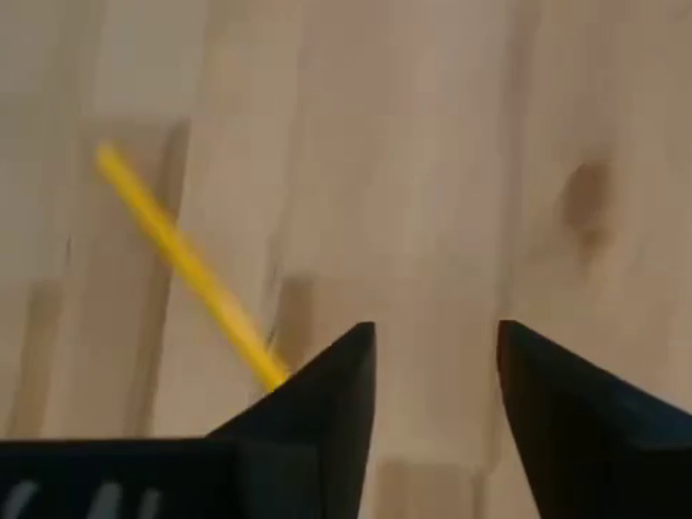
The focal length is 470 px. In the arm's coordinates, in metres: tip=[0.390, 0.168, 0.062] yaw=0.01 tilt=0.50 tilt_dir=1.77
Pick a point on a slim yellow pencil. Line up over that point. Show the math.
Slim yellow pencil: pixel (231, 316)
Where the gripper would land: (444, 332)
Gap right in the picture ~ -0.082 m
Gap up in the picture ~ 0.005 m
Picture right, in the arm's axes = (cos(yaw), sin(yaw)) = (cos(0.01), sin(0.01)) = (1.000, 0.010)
Picture up, in the arm's axes = (-sin(yaw), cos(yaw)) = (-0.010, 1.000)
Move = gap right * picture right + gap up * picture up = -0.082 * (1.000, 0.010) + 0.005 * (-0.010, 1.000) = (-0.082, 0.004) m
Target = tip + move = (0.390, 0.168) + (-0.082, 0.004) = (0.308, 0.172) m
Length of the move = sqrt((-0.082)**2 + 0.004**2) = 0.082 m
Lined up already (within 0.02 m)? 0.082 >= 0.02, so no
